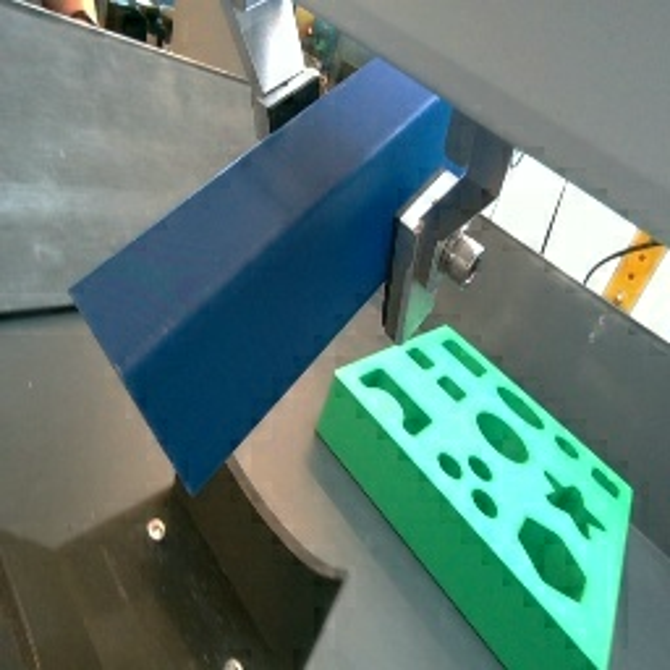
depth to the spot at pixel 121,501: 0.25 meters
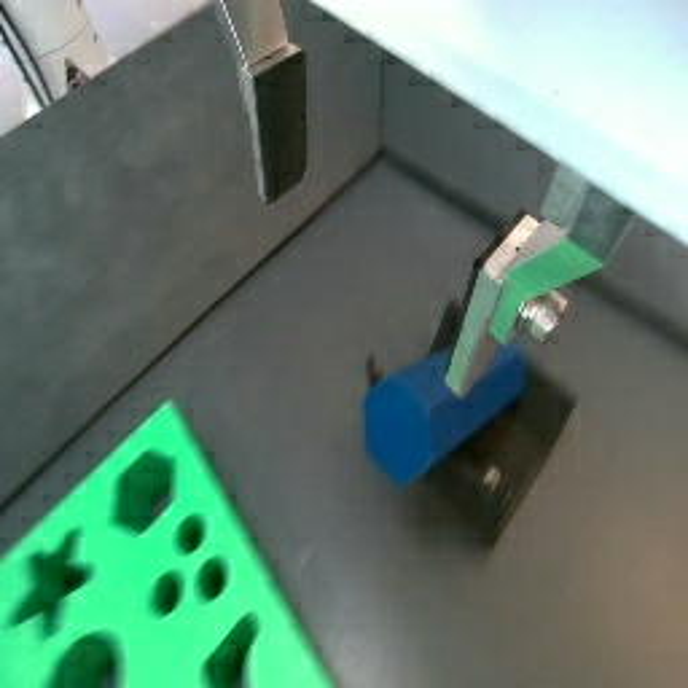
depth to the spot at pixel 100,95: 0.42 meters
